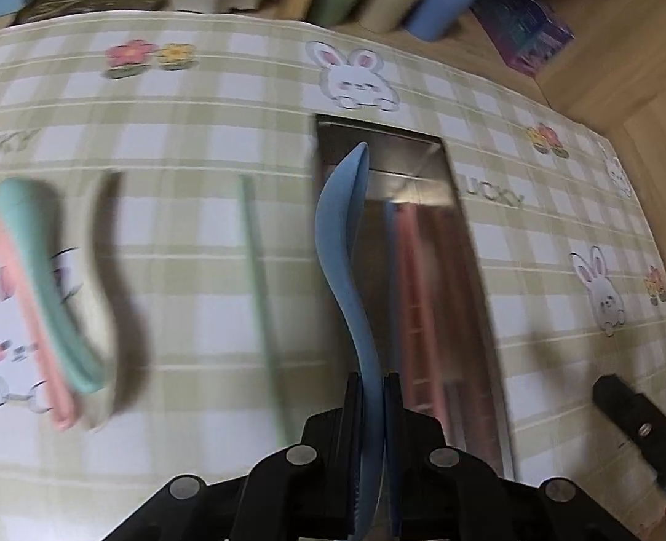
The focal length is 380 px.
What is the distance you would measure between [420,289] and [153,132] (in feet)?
0.682

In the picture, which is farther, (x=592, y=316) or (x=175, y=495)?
(x=592, y=316)

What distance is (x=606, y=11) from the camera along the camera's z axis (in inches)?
13.59

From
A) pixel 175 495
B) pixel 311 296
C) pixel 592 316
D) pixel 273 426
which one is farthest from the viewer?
pixel 592 316

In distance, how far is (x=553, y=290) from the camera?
286mm

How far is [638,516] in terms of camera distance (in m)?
0.223

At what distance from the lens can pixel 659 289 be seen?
1.227ft

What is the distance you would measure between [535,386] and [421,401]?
0.102 metres

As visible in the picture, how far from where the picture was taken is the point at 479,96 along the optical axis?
1.218ft

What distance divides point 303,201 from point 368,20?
0.990 feet

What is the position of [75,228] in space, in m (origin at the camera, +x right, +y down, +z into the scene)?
(-0.153, -0.026, 0.185)

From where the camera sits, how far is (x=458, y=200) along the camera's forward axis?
0.230 metres

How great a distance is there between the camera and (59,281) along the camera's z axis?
171 millimetres

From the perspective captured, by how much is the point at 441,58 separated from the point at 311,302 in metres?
0.391

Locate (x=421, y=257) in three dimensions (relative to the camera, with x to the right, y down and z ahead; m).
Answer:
(0.058, -0.009, 0.245)

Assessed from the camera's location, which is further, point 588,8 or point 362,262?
point 588,8

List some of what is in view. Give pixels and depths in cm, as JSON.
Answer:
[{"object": "long steel tray", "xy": [473, 270], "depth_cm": 21.3}, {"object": "green chopstick", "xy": [261, 295], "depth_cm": 20.7}, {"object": "blue spoon", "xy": [340, 227], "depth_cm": 12.8}, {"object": "cream spoon", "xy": [93, 286], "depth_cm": 17.8}]

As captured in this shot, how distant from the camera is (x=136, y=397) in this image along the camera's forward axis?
0.165 metres
